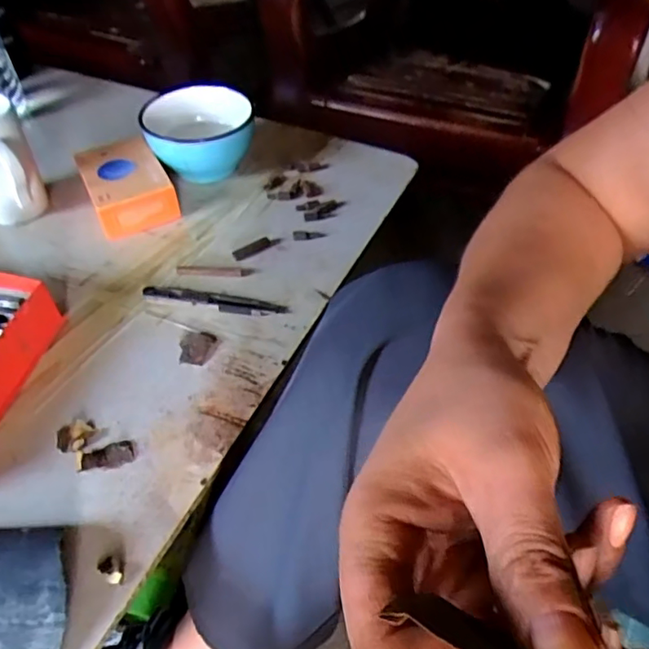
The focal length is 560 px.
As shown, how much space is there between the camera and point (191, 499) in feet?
1.45

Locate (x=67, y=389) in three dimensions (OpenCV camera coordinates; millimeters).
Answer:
(-232, 58, 506)

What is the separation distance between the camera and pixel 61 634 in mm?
367

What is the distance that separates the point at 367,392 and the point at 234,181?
488mm

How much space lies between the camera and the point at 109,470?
456 mm

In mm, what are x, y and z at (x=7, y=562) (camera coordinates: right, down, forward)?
(-217, 163, 385)

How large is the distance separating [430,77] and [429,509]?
1.32 meters

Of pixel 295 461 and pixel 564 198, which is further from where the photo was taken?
pixel 295 461

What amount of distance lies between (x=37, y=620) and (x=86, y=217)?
0.46 m

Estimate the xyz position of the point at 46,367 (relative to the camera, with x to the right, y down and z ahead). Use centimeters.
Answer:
(-25.9, 4.0, 52.4)

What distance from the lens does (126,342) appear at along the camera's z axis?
55.1 cm

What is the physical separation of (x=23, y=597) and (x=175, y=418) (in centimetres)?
16.9

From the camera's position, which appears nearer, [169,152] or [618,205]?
[618,205]

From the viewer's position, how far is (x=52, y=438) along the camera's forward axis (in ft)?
1.56

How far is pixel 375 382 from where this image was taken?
1.040 feet

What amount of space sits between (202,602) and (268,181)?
488 millimetres

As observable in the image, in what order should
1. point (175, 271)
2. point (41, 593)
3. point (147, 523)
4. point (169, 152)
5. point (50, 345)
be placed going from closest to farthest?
1. point (41, 593)
2. point (147, 523)
3. point (50, 345)
4. point (175, 271)
5. point (169, 152)

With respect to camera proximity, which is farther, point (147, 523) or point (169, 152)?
point (169, 152)

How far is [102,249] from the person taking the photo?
640 mm

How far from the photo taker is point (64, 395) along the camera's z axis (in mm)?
501

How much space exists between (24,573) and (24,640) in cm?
4.0

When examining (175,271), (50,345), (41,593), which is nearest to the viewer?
(41,593)

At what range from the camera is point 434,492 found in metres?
0.17
